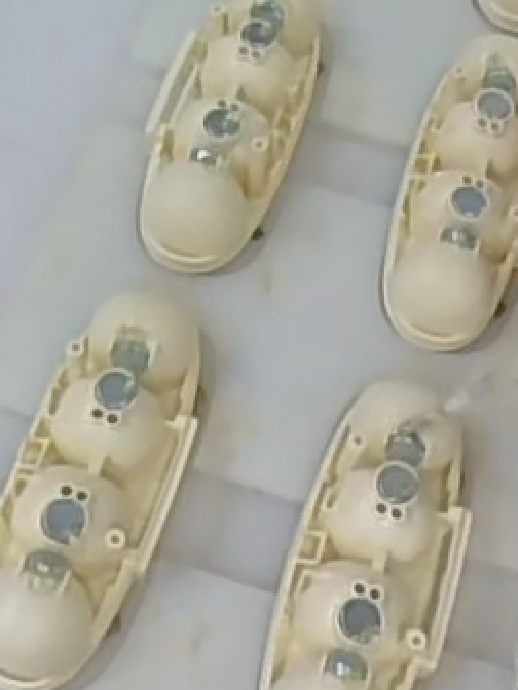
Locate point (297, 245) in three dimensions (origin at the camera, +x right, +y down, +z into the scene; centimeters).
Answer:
(0.7, -1.8, 22.6)

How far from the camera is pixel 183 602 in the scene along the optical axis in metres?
0.202

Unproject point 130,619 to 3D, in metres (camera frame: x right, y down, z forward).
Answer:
(-0.020, 0.042, 0.200)

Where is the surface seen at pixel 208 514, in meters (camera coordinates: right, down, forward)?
(-0.008, 0.028, 0.209)

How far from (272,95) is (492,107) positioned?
0.134 feet

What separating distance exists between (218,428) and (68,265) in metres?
0.040

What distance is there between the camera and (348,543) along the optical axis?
198 millimetres

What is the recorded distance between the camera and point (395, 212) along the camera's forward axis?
22.8 cm

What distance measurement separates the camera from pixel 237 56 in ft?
0.741

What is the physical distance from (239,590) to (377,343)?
48 millimetres

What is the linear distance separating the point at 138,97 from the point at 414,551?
0.101 m

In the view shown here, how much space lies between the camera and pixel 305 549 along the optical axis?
201mm

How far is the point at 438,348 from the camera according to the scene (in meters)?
0.219

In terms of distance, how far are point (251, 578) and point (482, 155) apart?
0.280ft

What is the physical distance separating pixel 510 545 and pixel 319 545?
0.109 feet

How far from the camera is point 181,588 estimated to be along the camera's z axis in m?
0.203

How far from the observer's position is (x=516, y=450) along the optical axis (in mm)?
213

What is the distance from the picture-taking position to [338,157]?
23.7cm
